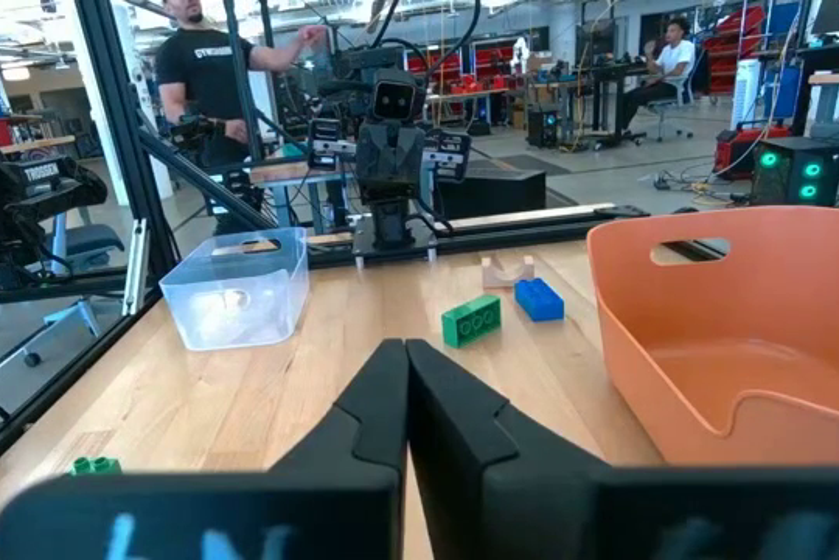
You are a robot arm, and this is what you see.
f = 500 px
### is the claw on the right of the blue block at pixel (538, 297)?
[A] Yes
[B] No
[B]

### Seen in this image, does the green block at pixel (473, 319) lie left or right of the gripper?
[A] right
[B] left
[A]

